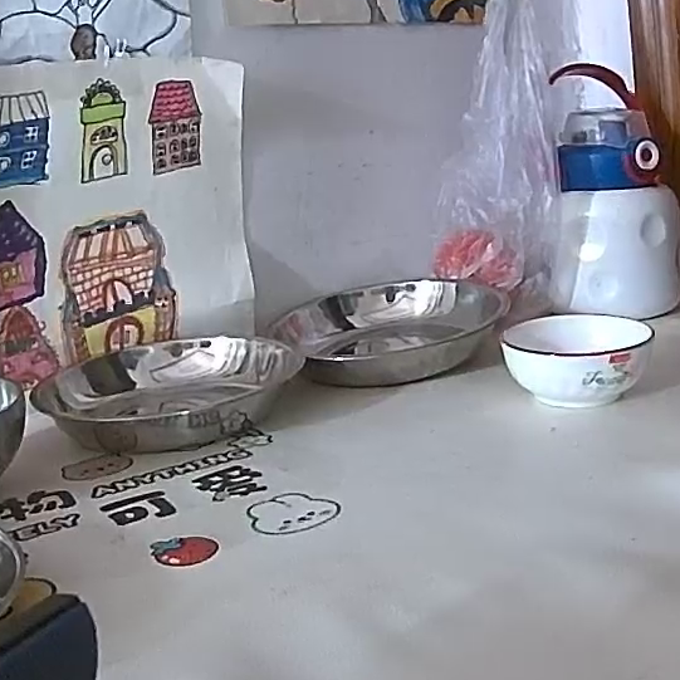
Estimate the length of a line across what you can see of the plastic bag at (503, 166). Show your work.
Actual size ≈ 21.6 cm
Edges: (483, 284), (532, 3)
Apparent size = √((532 − 483)² + (284 − 3)²) = 285 px
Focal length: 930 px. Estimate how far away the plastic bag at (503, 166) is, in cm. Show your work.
Distance = focal length × actual size / apparent size = 930 × 21.6 / 285 = 70.5 cm
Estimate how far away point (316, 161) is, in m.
0.685
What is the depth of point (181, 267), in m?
0.639
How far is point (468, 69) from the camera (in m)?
0.744
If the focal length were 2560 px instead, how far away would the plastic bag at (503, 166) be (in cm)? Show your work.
Distance = focal length × actual size / apparent size = 2560 × 21.6 / 285 = 194.0 cm
